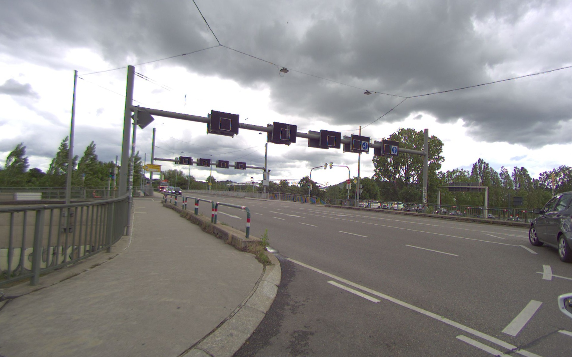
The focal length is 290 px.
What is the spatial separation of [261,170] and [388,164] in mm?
31549

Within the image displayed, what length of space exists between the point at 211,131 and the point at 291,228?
11.2 m

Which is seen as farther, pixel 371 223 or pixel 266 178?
pixel 266 178

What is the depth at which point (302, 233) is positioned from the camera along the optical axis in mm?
9442

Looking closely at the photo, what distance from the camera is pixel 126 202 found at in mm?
7565

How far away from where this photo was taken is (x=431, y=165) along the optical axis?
65876mm

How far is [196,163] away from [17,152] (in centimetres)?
2246

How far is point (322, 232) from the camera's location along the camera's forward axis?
958cm

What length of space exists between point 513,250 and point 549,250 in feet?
3.81

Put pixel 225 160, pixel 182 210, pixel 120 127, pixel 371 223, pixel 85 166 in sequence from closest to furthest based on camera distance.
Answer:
1. pixel 371 223
2. pixel 182 210
3. pixel 120 127
4. pixel 85 166
5. pixel 225 160

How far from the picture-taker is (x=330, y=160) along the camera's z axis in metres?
47.0

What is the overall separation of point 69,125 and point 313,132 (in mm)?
22667

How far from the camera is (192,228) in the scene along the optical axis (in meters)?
9.15

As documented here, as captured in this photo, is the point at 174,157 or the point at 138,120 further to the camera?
the point at 174,157

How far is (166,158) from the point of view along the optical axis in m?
47.2

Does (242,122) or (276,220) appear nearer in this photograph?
(276,220)

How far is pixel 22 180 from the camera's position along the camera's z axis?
113ft

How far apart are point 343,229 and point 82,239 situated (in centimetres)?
2772

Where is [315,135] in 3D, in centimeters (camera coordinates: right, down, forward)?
(202, -327, 2209)

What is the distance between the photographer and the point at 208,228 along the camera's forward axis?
915 centimetres

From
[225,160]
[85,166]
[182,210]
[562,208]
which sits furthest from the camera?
[225,160]

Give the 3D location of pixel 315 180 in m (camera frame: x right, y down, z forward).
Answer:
(5.37, -0.08, 58.90)

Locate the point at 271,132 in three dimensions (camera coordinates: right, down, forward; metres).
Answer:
(-1.16, -3.16, 20.16)
